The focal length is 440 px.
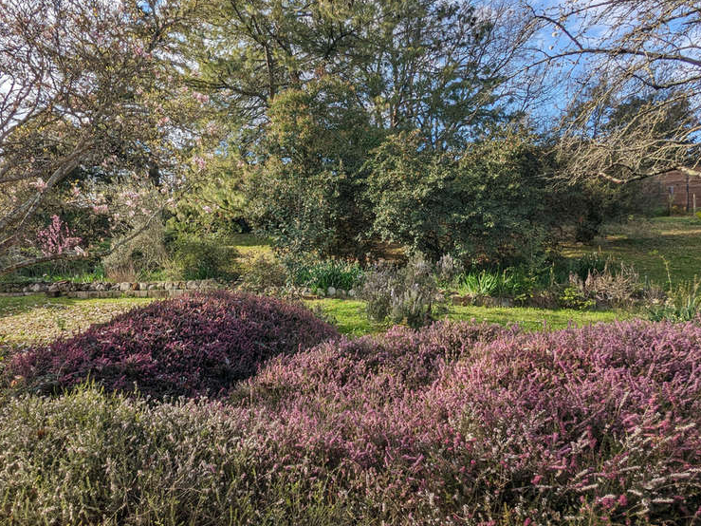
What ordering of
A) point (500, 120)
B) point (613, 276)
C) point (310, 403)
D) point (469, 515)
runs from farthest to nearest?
point (500, 120), point (613, 276), point (310, 403), point (469, 515)

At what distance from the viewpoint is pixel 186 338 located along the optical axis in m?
3.95

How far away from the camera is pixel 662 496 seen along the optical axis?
6.14ft

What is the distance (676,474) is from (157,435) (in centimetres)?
223

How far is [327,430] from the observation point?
236 centimetres

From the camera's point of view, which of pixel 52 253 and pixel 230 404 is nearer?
pixel 230 404

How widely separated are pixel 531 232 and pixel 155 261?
977cm

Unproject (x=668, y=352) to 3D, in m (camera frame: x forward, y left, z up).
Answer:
(3.01, -1.93, -0.57)

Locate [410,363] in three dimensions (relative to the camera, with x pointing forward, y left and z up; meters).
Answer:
(3.70, -0.46, -0.83)

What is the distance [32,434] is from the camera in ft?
6.66

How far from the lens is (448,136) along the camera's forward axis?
614 inches

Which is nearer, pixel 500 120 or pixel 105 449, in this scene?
pixel 105 449

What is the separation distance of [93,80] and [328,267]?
6.62 metres

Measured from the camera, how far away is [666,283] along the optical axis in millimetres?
12309

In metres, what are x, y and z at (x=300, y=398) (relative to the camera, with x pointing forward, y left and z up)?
(2.95, 0.36, -0.92)

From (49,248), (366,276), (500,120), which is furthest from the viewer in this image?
(500,120)

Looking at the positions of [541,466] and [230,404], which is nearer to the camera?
[541,466]

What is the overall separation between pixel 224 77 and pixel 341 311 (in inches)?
401

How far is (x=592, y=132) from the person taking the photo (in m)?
8.86

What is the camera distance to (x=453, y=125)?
640 inches

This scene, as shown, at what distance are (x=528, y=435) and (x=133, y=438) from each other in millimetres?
1894

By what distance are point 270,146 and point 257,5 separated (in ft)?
14.8

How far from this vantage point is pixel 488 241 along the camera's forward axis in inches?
455
